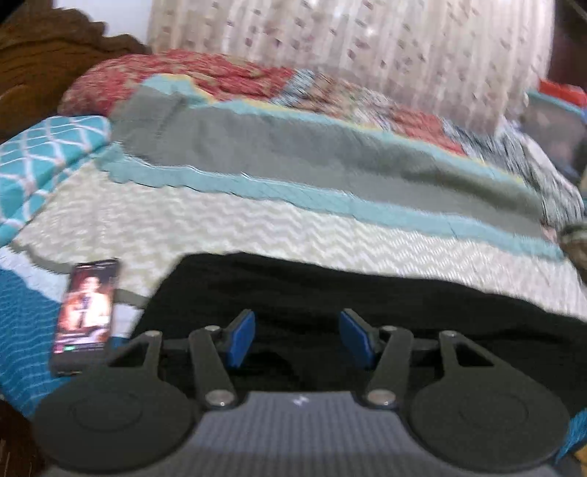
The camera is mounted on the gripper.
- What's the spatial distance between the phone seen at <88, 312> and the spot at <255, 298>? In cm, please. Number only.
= 20
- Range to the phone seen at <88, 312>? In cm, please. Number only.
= 23
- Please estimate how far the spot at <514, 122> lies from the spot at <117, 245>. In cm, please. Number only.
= 182
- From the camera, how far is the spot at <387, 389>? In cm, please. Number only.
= 6
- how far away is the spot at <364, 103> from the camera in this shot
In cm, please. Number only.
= 95
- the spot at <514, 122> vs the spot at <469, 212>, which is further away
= spot at <514, 122>
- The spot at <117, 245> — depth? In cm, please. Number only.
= 33
